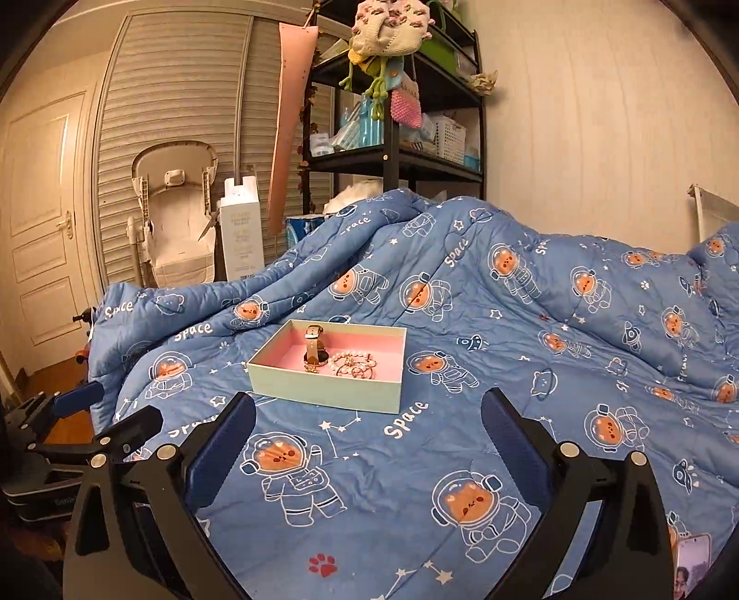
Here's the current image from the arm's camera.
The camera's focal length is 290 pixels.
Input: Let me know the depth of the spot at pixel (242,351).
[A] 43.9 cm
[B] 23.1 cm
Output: A
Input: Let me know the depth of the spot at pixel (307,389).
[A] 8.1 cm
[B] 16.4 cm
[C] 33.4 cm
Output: C
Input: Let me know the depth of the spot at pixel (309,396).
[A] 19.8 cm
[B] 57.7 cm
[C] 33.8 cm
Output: C
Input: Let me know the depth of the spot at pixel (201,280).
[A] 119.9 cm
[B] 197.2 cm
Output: A
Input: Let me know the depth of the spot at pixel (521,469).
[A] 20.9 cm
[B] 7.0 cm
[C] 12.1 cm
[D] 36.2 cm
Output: B
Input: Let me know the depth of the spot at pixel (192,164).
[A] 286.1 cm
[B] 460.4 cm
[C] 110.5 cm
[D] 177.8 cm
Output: C
